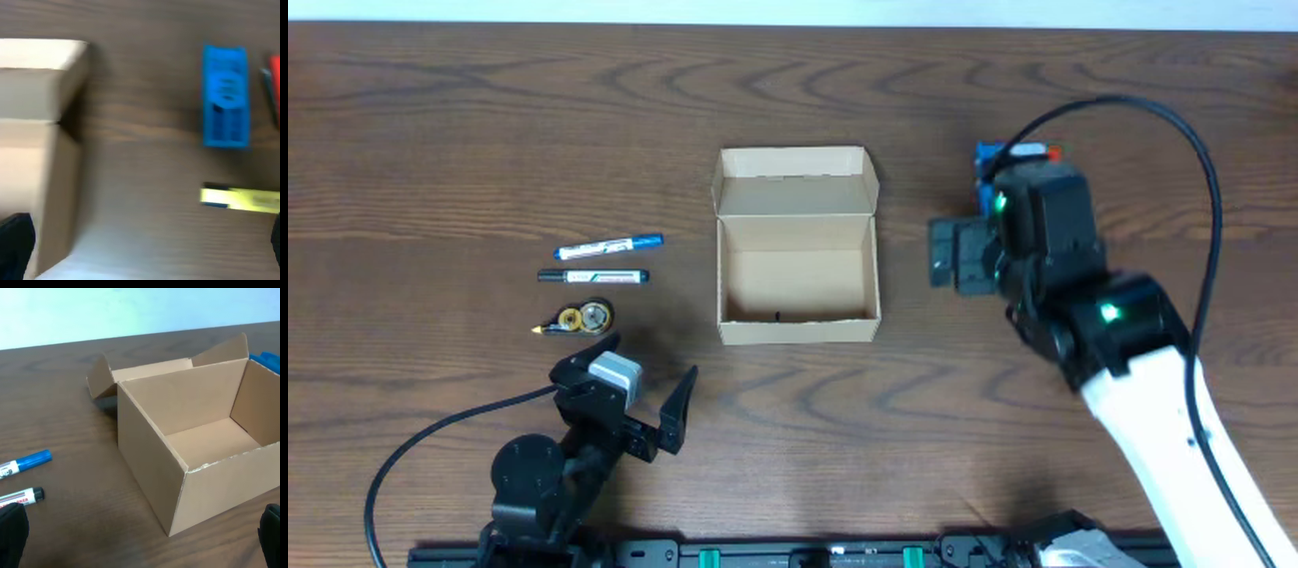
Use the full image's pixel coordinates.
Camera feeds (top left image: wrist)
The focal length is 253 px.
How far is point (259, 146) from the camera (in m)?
0.337
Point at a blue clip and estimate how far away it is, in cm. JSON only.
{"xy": [226, 95], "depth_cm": 32.4}
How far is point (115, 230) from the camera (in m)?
0.308
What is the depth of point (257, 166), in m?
0.330
